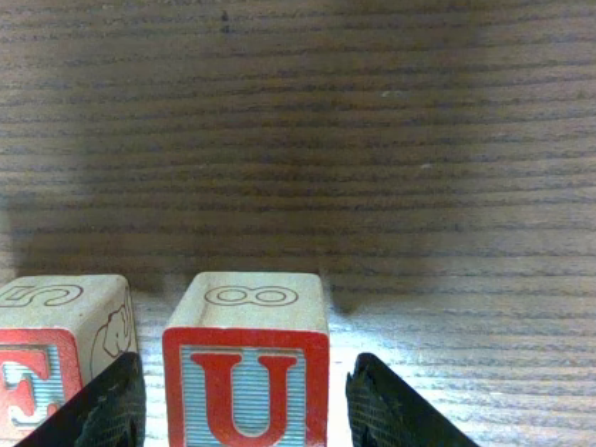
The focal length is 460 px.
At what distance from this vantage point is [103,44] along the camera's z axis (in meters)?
0.097

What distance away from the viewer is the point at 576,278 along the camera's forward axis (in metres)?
0.111

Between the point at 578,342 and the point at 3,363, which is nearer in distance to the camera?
the point at 3,363

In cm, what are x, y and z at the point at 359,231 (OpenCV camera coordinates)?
(1.3, 0.2, 10.8)

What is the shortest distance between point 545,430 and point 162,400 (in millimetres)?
95

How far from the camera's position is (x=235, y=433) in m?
0.083

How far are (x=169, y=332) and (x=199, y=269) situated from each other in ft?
0.102

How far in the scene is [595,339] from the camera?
0.376ft

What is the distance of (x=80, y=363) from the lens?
0.083 m

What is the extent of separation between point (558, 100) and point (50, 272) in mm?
122

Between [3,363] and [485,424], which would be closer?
[3,363]

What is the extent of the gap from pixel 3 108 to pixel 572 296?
0.138 m

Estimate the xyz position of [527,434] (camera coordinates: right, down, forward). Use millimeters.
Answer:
(55, 52, 120)

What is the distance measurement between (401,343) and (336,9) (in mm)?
77

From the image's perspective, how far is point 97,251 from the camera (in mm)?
108

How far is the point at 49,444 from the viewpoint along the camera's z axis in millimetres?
59

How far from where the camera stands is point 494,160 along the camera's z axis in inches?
4.13

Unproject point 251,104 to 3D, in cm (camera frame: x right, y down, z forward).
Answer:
(-1.1, -2.6, 10.1)

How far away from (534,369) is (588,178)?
0.046 m

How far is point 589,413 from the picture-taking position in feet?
0.391
